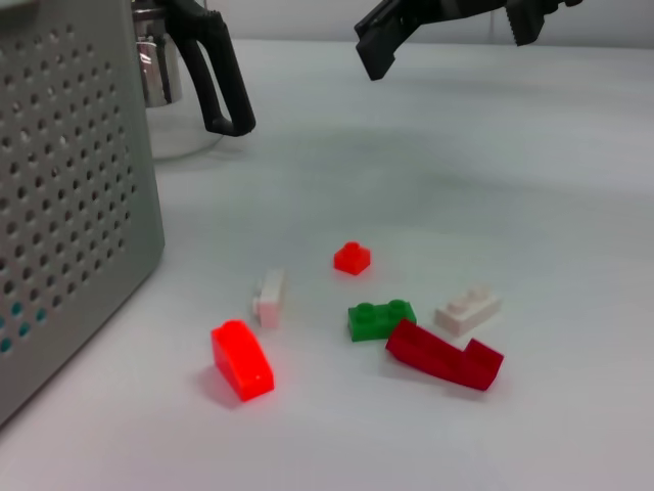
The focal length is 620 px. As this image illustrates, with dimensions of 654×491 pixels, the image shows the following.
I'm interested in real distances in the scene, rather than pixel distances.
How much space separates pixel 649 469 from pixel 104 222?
252mm

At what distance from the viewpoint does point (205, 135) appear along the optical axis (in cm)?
54.7

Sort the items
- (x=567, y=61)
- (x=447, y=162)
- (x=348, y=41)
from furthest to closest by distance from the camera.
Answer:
1. (x=348, y=41)
2. (x=567, y=61)
3. (x=447, y=162)

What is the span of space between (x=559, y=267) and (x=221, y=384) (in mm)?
200

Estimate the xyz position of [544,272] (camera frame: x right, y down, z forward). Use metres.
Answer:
(0.124, 0.013, 0.348)

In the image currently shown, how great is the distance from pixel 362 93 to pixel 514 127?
0.170 metres

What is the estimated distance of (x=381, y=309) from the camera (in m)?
0.307

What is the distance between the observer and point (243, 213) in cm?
42.6

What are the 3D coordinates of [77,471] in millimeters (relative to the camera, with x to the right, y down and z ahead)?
(-94, 85, 242)

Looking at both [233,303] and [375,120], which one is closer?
[233,303]

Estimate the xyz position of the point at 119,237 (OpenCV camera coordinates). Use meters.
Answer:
(-0.100, -0.006, 0.311)

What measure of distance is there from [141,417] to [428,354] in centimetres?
12.6

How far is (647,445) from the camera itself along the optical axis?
24.2 centimetres

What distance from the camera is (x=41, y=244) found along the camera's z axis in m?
0.259

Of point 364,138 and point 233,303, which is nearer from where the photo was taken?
point 233,303

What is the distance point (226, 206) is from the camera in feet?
1.431

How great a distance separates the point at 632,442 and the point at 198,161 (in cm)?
37.5

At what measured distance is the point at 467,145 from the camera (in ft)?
1.687

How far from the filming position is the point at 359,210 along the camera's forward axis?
0.422 metres

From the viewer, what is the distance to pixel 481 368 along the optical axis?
0.265 metres

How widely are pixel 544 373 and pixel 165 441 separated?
165 millimetres

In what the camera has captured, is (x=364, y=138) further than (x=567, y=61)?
No

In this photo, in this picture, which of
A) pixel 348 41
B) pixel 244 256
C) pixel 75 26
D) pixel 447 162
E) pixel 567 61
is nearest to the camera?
pixel 75 26
